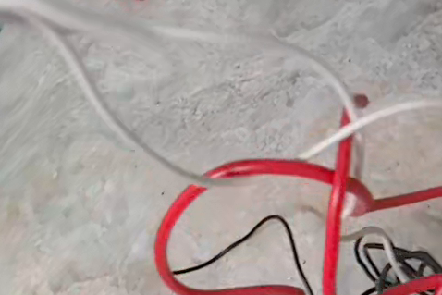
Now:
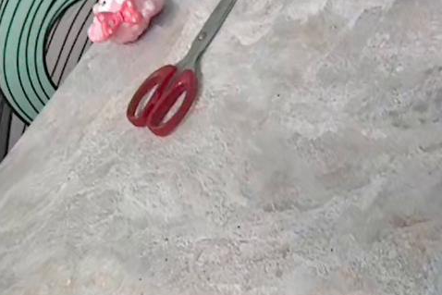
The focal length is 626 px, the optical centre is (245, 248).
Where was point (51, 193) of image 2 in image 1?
[29, 91]
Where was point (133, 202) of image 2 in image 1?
[118, 74]
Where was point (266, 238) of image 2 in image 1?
[271, 69]
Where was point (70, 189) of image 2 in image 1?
[49, 80]
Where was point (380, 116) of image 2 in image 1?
out of view
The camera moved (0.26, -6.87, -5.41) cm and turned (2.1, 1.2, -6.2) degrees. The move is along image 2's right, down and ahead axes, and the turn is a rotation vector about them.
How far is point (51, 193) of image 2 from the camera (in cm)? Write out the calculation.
Same point in image 1: (29, 91)
Lens distortion: small, but non-square pixels can throw off triangulation
Estimated depth ≈ 53.4 cm
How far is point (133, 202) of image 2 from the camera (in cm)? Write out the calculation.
Same point in image 1: (118, 74)
Lens distortion: small, but non-square pixels can throw off triangulation
Estimated depth ≈ 47.0 cm
